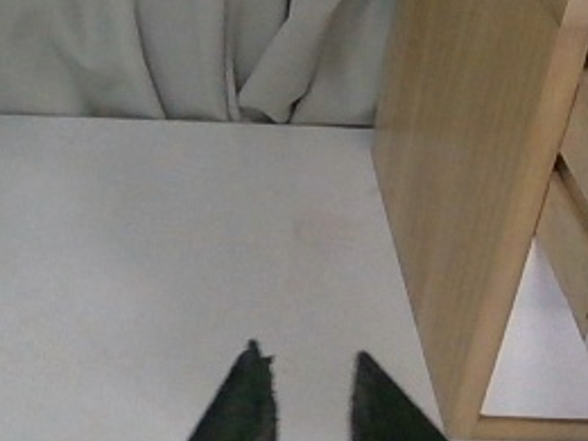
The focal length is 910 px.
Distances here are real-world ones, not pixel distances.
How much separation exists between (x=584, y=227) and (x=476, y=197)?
85mm

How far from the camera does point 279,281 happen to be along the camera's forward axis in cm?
53.1

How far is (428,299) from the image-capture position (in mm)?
481

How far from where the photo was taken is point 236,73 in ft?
2.16

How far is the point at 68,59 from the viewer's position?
25.10 inches

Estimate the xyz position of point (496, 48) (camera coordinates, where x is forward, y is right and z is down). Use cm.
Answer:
(38.9, 8.5, -7.3)

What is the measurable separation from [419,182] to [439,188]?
1.84 inches

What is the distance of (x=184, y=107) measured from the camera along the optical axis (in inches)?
26.63

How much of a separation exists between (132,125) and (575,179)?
397 millimetres

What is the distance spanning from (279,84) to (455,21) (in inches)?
8.62

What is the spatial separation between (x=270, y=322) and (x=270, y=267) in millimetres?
50

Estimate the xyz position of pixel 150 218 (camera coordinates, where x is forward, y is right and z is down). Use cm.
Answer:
(57.1, -9.2, -0.2)

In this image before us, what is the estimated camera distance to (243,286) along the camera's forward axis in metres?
0.52

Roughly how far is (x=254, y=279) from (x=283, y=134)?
176 mm

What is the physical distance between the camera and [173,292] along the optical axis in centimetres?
51.2

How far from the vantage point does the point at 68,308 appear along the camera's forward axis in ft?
1.61

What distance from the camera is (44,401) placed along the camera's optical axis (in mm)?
433

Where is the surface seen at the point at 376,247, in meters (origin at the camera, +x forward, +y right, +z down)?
(0.567, 0.050, 0.017)
